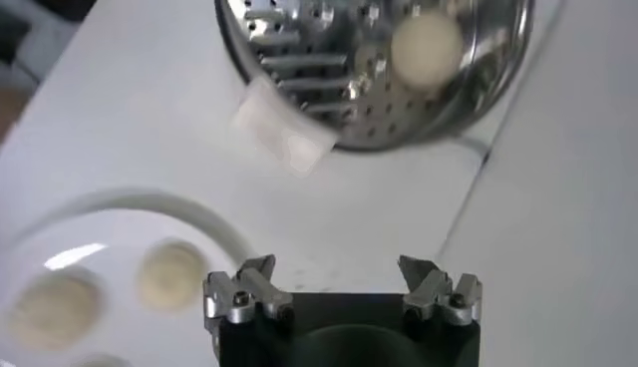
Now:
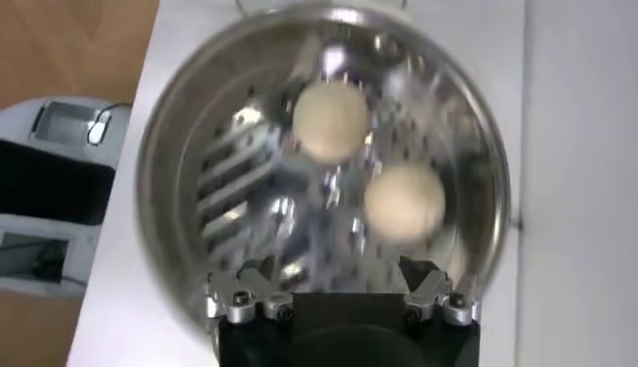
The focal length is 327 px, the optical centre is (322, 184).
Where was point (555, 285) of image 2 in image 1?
[515, 189]
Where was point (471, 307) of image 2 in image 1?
on the gripper
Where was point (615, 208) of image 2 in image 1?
[581, 143]
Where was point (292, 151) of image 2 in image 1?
out of view
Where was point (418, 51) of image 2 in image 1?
out of view
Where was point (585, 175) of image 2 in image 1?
[569, 105]
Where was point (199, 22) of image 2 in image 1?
out of view
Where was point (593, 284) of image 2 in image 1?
[543, 198]
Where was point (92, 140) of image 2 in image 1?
out of view
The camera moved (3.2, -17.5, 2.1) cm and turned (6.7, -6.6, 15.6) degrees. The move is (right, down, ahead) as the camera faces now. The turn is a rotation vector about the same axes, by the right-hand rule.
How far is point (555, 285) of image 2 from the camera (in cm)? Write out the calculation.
In image 1: (515, 189)
Lens distortion: small
Corrected for the turn = (515, 189) rotated by (-6.7, 6.6, -15.6) degrees = (568, 167)
Parallax in y = 167 - 285 = -118 px
Pixels from centre = 167 - 184 = -17 px
Depth = (focal length * move down - pixels from centre * move ahead) / parallax = (327 * (-17.5) - (-17) * 2.1) / (-118) = (-5722.5 - (-35.7)) / (-118) = -5686.8 / (-118) = 48.2 cm
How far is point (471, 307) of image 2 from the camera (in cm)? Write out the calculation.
In image 1: it moves with the camera, so can't triangulate
Depth ~ 15.1 cm
